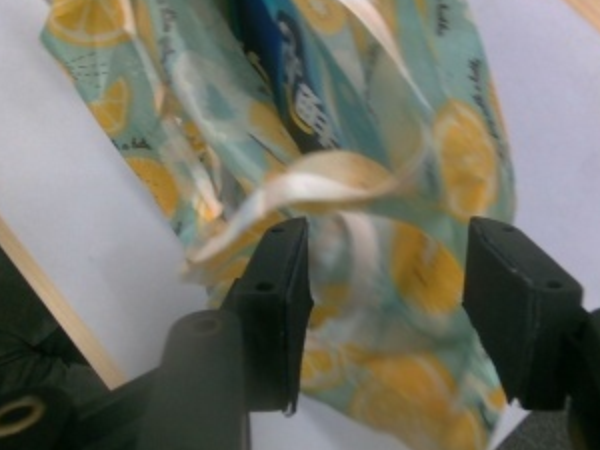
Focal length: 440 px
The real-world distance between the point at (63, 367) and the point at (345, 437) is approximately 382 mm.
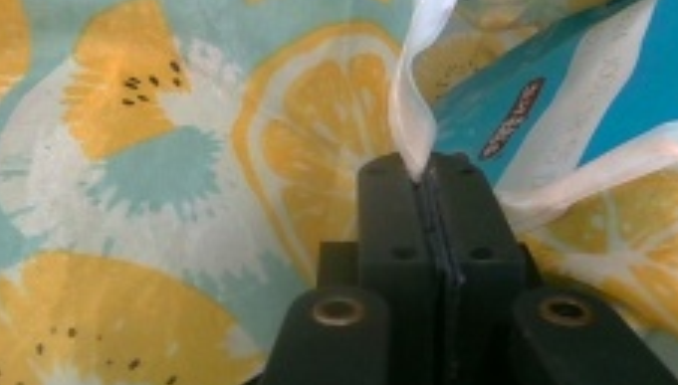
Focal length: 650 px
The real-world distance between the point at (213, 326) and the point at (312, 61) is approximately 49 mm.
